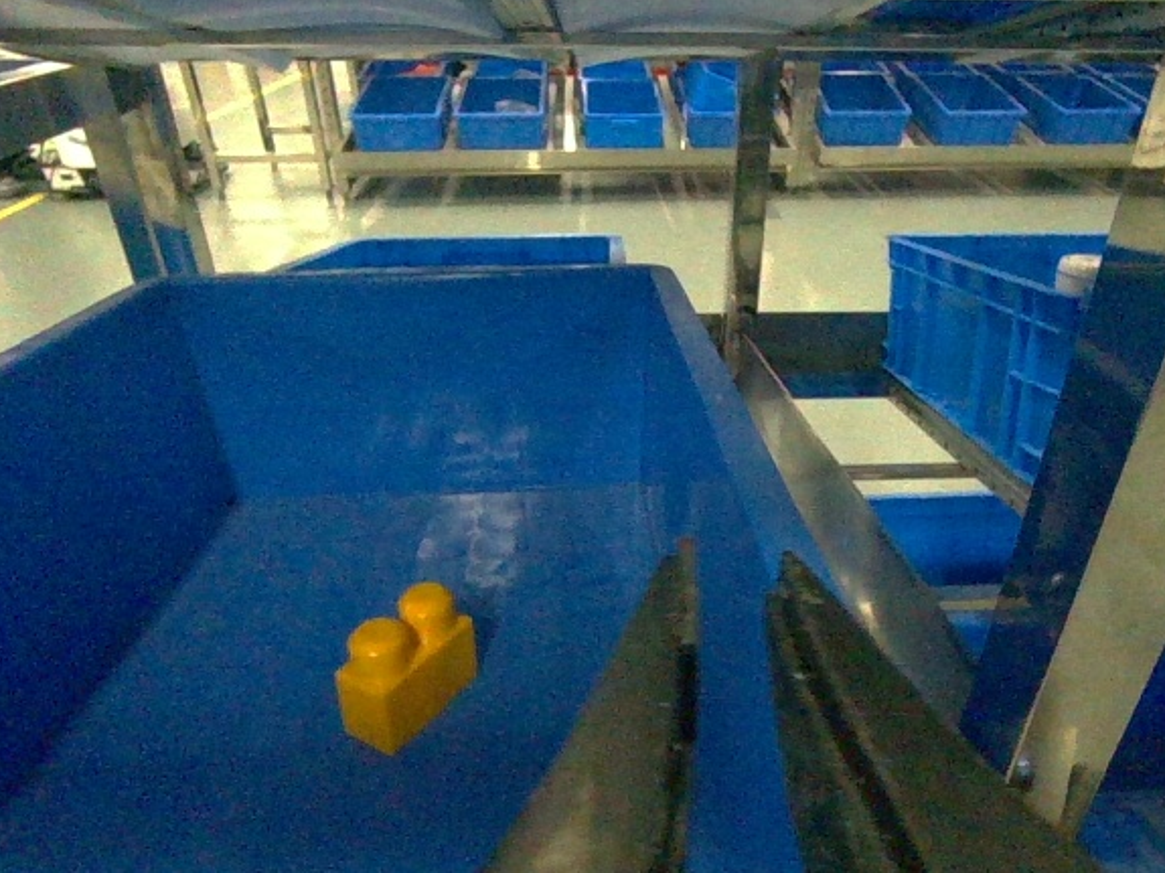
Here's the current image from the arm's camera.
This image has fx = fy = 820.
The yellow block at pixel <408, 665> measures 7.1 cm across.
